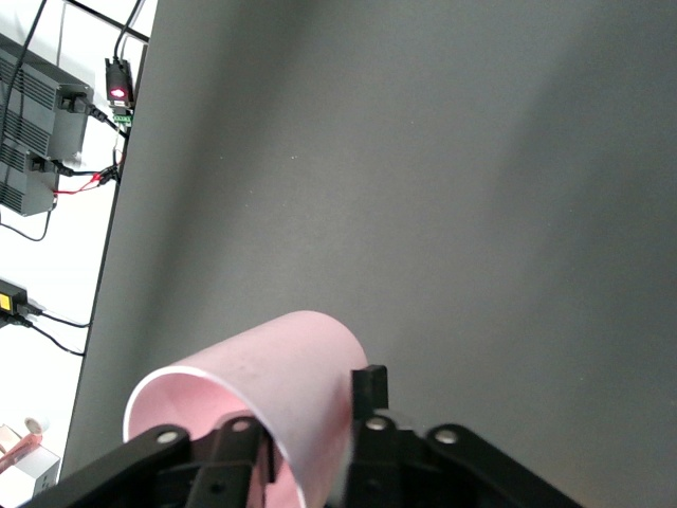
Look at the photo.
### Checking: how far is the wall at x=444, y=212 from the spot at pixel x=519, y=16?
That's roughly 22.6 cm.

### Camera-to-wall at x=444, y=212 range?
Somewhere near 51.8 cm.

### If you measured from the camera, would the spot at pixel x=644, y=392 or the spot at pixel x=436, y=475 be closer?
The spot at pixel x=436, y=475 is closer to the camera.

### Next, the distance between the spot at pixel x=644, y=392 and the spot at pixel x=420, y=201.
Close to 38.5 cm.

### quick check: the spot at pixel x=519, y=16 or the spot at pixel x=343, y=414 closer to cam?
The spot at pixel x=343, y=414 is closer.

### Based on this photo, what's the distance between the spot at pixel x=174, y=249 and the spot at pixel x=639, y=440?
Best guess: 72.1 cm.

